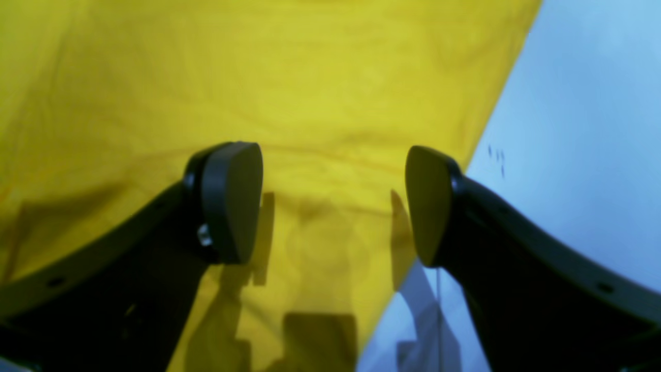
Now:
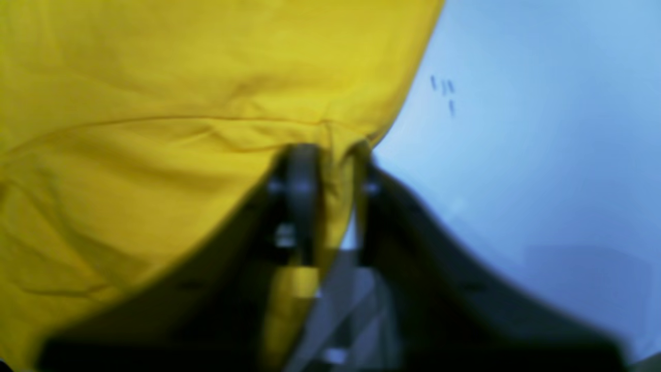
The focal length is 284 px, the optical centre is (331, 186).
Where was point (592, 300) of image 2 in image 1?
hidden
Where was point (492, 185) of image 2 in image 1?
hidden
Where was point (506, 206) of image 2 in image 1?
hidden
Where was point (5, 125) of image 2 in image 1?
[151, 149]
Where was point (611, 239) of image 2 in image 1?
hidden
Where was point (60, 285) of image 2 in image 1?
hidden
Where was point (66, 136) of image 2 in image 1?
hidden
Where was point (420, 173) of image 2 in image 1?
hidden
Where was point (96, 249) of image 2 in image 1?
hidden
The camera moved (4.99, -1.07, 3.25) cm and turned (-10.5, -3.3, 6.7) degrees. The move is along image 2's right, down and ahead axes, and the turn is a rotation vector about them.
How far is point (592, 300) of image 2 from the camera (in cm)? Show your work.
Match in image 1: hidden, so can't triangulate
Depth by eye ≈ 10.9 cm
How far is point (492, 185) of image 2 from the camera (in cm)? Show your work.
Match in image 1: hidden, so can't triangulate
Depth by eye ≈ 11.1 cm
